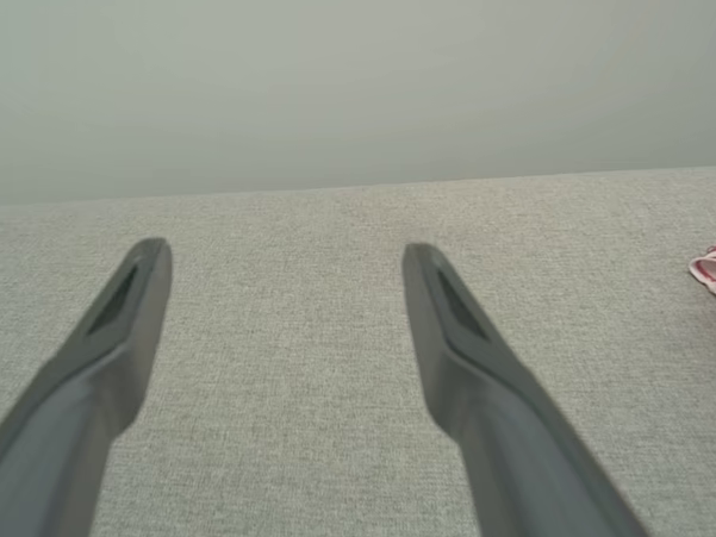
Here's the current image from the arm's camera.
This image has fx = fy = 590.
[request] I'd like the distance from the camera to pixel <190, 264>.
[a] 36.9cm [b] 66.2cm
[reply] a
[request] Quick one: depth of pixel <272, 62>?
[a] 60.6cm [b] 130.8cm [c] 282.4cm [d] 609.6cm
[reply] a
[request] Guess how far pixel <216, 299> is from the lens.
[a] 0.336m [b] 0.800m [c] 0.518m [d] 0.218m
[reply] a
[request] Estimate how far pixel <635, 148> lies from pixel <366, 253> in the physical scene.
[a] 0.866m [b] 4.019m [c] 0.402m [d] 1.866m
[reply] c
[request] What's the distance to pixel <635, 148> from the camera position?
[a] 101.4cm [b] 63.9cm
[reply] b
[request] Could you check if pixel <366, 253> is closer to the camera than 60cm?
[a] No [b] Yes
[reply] b
